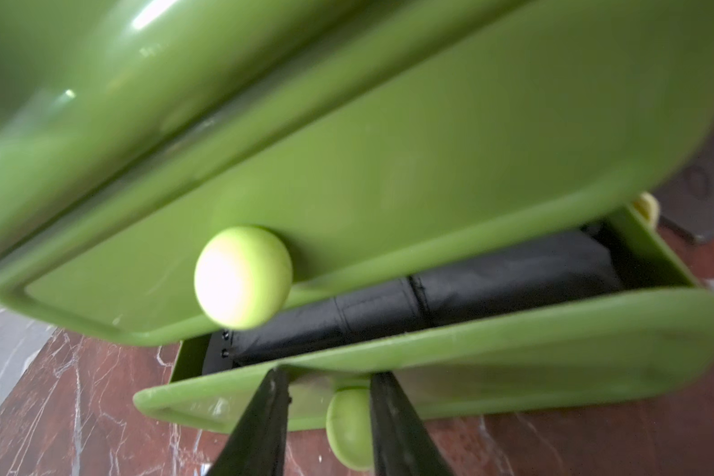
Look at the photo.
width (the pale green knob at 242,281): 2.2 cm
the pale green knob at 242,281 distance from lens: 6.5 cm
